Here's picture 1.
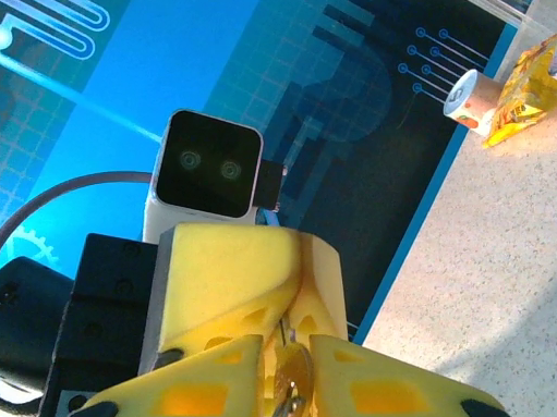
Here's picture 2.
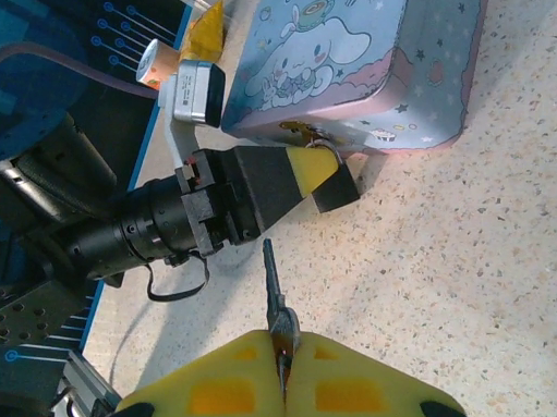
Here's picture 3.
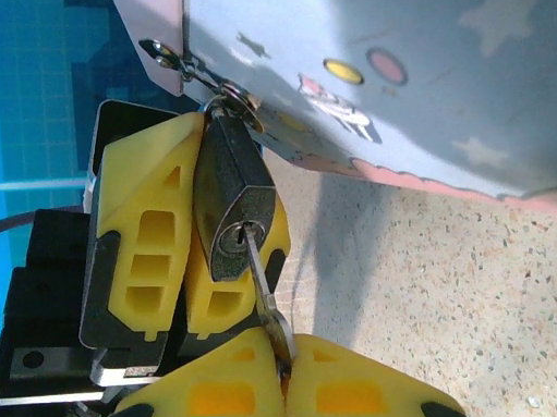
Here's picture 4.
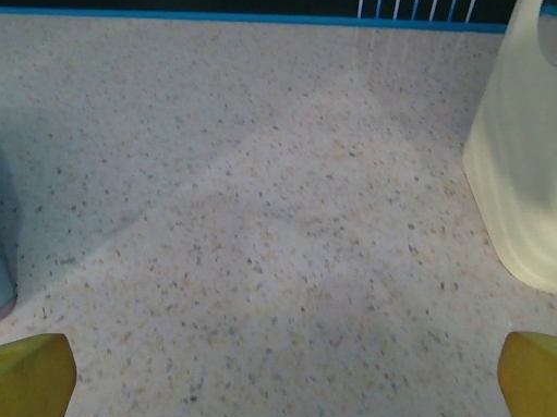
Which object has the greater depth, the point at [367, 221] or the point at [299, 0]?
point at [299, 0]

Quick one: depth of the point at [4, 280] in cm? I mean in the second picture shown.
28.0

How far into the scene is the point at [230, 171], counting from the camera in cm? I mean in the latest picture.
27.4

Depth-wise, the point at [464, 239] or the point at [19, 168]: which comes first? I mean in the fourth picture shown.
point at [464, 239]

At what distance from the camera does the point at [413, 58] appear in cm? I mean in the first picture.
75.7

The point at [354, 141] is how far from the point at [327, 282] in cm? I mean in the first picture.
67.6

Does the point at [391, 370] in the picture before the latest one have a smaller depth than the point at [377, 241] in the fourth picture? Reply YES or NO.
YES

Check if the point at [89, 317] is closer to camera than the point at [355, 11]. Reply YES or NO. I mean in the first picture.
YES

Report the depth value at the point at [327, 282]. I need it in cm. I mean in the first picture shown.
10.3

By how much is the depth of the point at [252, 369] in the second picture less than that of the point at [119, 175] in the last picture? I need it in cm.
19.6

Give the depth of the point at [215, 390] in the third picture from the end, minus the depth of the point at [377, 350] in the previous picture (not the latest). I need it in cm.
-21.9

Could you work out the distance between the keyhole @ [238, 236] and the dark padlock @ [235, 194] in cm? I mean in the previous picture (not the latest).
1.3

